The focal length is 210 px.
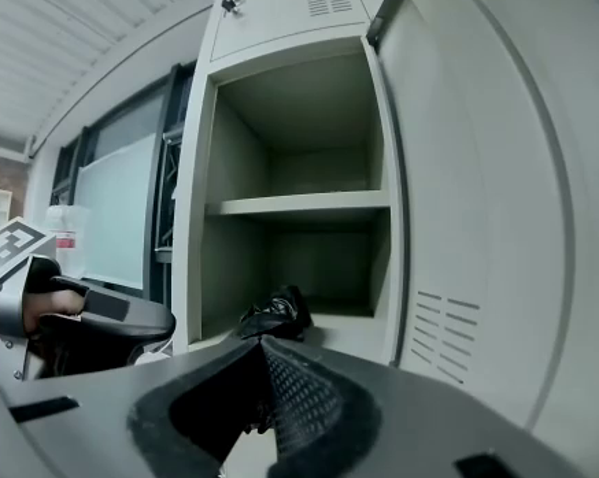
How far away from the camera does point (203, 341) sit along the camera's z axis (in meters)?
0.251

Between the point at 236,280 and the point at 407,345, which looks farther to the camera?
the point at 236,280

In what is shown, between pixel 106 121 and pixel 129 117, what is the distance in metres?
0.588

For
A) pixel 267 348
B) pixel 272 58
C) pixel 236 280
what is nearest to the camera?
pixel 267 348

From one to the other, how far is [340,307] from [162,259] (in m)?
1.104

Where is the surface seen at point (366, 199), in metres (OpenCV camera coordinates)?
(0.083, -0.048, 0.251)

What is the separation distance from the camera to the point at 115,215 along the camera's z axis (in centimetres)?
129.4

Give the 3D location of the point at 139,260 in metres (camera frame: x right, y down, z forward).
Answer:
(-1.112, 0.166, 1.185)

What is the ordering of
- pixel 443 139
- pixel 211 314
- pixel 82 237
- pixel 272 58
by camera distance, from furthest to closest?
pixel 82 237, pixel 211 314, pixel 272 58, pixel 443 139

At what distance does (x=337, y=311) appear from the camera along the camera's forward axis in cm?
45.8

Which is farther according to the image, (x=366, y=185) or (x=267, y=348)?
(x=366, y=185)

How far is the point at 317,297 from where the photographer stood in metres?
0.586

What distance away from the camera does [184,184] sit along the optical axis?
0.247 metres

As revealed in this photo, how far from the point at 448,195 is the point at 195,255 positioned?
0.919 ft

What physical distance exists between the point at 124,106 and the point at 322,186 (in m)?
2.367

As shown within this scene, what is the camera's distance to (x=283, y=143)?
0.531 meters

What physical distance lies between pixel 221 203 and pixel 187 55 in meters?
1.820

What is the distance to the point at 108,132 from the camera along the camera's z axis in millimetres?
1487

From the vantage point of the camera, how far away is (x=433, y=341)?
150mm

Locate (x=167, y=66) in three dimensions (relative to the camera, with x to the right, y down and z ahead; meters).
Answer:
(-1.063, -1.485, 1.207)

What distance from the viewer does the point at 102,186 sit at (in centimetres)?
139.5

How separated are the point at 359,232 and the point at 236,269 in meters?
0.347

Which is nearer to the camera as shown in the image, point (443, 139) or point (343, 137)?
point (443, 139)
